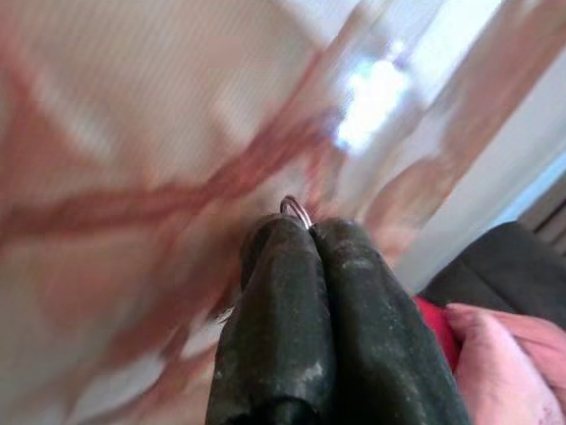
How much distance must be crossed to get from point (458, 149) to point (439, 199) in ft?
0.13

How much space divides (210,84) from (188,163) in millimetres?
16

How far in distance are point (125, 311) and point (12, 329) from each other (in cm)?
2.4

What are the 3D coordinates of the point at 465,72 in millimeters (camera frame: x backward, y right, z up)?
(-153, 68, 52)

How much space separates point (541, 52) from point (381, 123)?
0.14m

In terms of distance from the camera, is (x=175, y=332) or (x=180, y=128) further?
(x=175, y=332)

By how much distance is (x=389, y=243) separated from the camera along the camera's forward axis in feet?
0.73

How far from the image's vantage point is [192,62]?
2.69 inches

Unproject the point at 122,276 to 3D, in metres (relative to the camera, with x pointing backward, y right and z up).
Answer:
(-0.086, -0.034, -0.014)

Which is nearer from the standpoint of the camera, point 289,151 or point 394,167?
point 289,151

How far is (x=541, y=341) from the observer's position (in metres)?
0.83

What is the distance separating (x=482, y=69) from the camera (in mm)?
166

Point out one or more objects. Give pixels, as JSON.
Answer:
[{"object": "key ring", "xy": [295, 210]}]

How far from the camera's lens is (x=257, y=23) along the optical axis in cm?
7.2

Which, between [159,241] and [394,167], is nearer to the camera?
[159,241]

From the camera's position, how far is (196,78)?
0.07 m

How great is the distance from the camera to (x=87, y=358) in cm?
9.5

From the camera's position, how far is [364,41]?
0.10m
